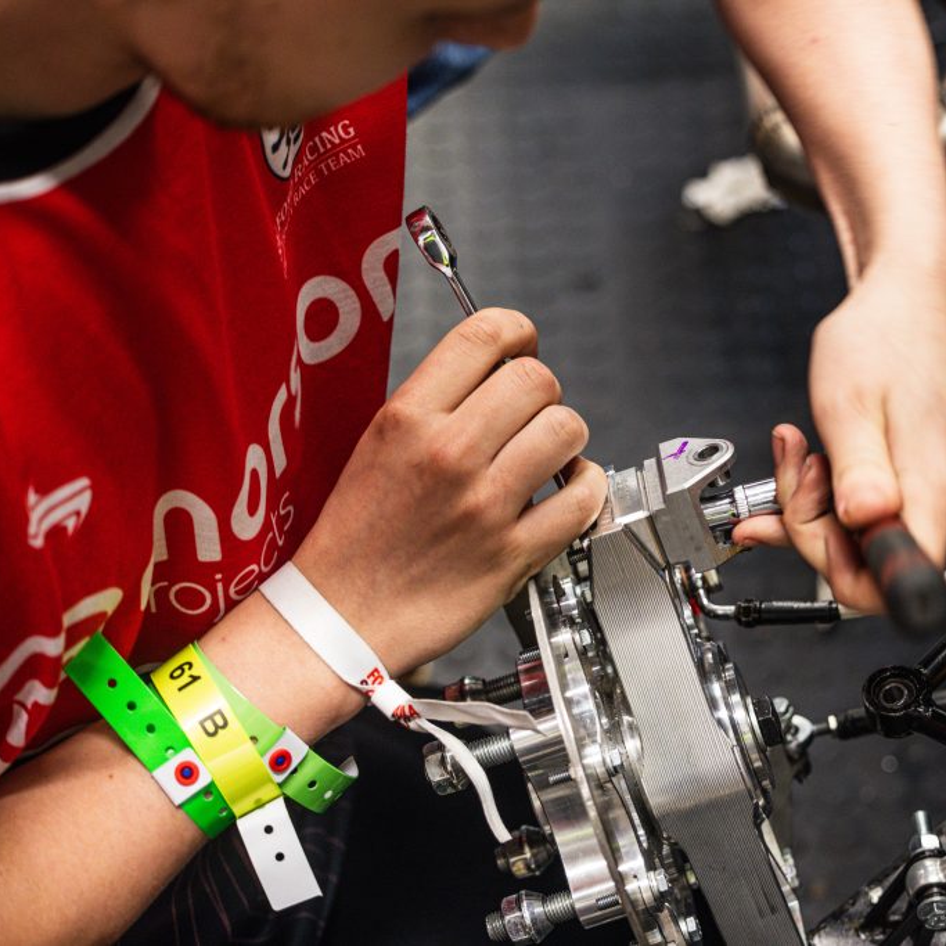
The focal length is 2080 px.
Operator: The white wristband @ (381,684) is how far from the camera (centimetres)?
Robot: It's about 76.2 cm away.
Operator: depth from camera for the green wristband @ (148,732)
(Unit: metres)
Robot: The green wristband @ (148,732) sits about 0.740 m away.
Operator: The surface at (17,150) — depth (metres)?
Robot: The surface at (17,150) sits about 0.671 m away.
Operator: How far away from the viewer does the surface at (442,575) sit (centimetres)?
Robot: I'd estimate 76.4 cm.
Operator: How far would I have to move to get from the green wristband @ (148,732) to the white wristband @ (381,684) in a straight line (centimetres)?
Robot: Around 8.4 cm.
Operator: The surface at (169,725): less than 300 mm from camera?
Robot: Nope
